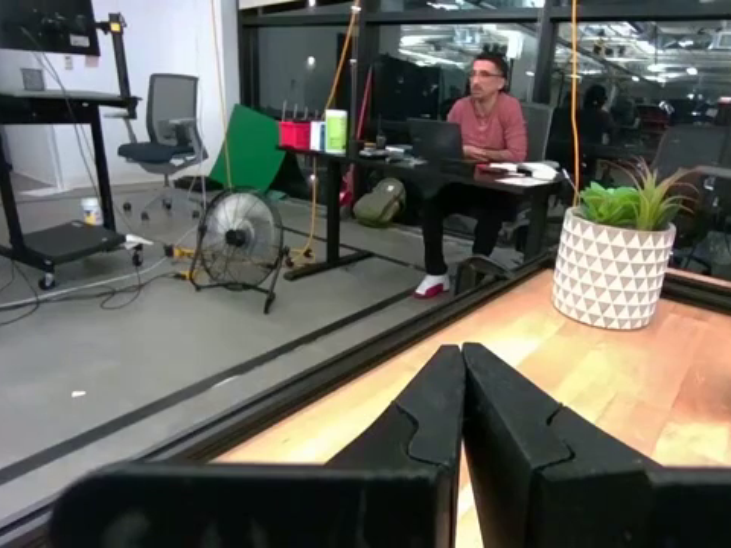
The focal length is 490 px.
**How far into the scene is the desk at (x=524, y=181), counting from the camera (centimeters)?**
194.9cm

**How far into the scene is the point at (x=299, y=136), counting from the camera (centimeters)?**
252.2cm

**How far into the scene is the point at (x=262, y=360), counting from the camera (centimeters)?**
207.4cm

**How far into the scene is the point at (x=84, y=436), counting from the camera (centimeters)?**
160.9cm

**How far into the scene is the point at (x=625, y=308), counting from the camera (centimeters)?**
56.3cm

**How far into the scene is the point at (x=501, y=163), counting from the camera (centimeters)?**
224.4cm

